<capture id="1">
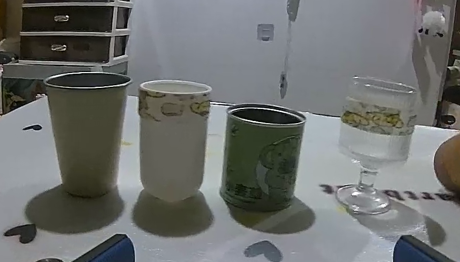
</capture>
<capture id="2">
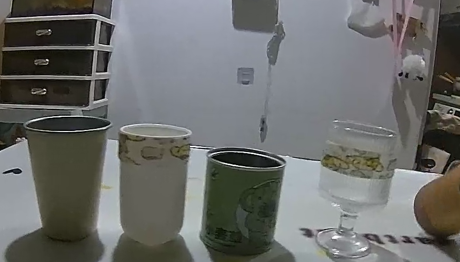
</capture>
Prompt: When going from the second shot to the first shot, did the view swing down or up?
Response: down

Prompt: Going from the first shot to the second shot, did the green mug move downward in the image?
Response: yes

